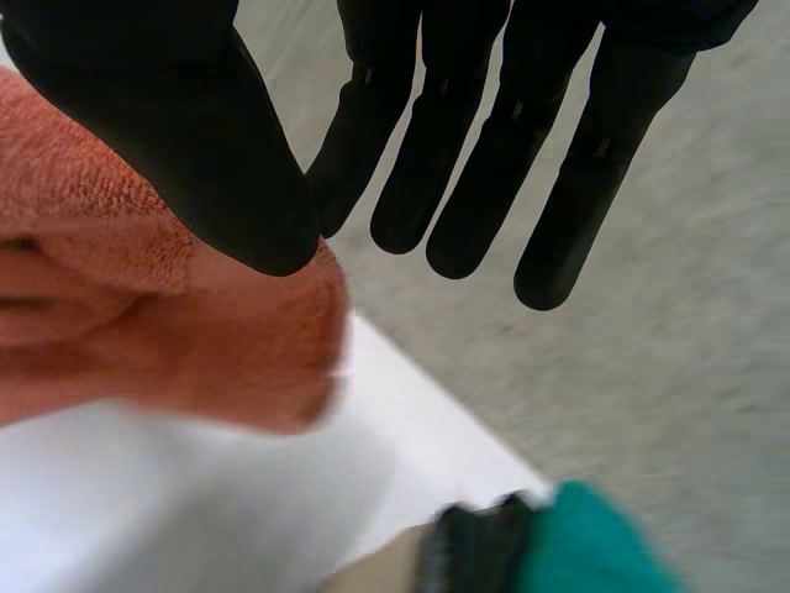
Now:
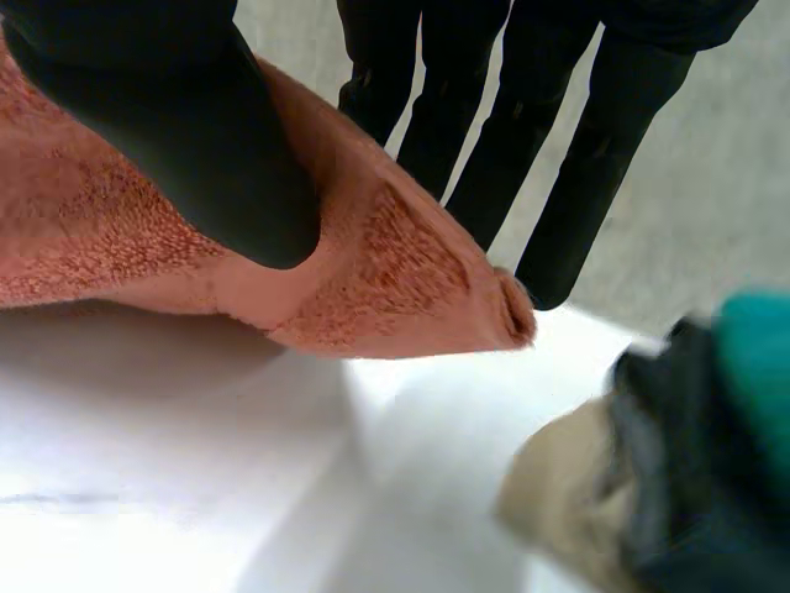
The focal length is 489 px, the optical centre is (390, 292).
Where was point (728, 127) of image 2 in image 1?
[639, 280]
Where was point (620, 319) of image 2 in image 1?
[489, 422]
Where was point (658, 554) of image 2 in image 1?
out of view
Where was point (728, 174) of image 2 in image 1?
[626, 323]
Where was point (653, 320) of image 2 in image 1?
[518, 433]
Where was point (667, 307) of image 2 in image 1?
[533, 425]
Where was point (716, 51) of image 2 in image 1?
[650, 207]
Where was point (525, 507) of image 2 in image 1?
out of view
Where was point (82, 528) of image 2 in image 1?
out of view
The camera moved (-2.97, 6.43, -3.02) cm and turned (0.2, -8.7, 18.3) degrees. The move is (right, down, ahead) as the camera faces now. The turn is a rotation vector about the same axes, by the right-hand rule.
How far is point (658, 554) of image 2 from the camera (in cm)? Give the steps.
In image 1: out of view, so can't triangulate
Depth by eye ≈ 18.1 cm
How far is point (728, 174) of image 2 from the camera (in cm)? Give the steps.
In image 1: (626, 323)
Lens distortion: small
Corrected for the turn = (626, 323) rotated by (-0.2, 8.7, -18.3) degrees = (722, 232)
Disparity in y = 232 - 174 = 58 px
Pixels from centre = 232 - 292 = -60 px
Depth = (focal length × move down - pixels from centre × move ahead) / disparity = (489 × 6.43 - (-60) × (-3.02)) / 58 = (3144.27 - 181.2) / 58 = 2963.07 / 58 = 51.1 cm
